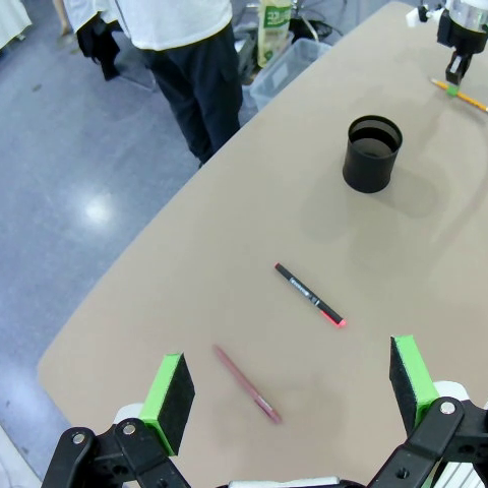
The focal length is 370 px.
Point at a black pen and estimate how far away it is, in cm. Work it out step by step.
Pixel: (308, 294)
Edge pixels: (276, 264), (343, 326)
Apparent span = sqrt((343 - 276)**2 + (326 - 264)**2) = 91 px
Real span ~ 13.5 cm
Distance = focal length * real span / apparent span = 370 * 13.5 / 91 = 54.9 cm
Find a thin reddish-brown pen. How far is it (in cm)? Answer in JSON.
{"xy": [245, 383], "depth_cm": 49.1}
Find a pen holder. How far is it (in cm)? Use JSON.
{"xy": [374, 136], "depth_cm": 55.7}
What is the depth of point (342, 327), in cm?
51.7
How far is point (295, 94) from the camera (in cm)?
68.8
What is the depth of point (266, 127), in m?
0.659
